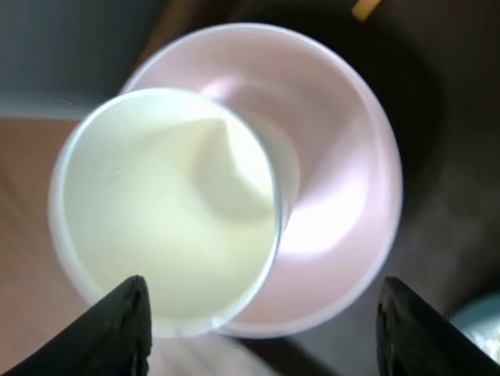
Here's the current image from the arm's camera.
Depth-wise, along the approach, the plate at (257, 65) lies in front of the fingers by 11 cm.
To bring the jaws onto the plate at (257, 65) vertically in the wrist view, the gripper should travel 2 cm up.
